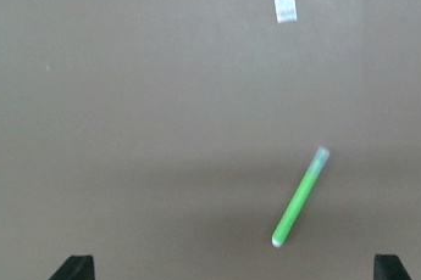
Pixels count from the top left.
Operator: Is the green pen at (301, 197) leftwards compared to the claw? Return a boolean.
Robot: false
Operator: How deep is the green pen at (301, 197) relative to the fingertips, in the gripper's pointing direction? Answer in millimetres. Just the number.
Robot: 397
